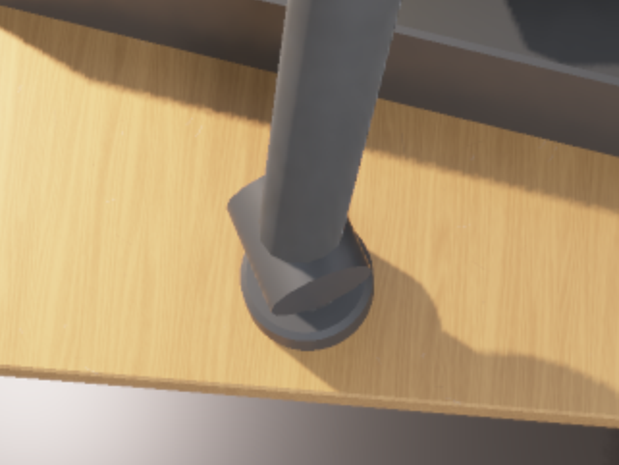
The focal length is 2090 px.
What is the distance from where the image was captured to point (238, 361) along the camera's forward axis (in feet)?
4.079

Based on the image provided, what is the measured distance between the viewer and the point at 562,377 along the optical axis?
4.039 ft

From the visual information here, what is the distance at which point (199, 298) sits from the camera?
125.5 centimetres

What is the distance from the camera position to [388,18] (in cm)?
83.1
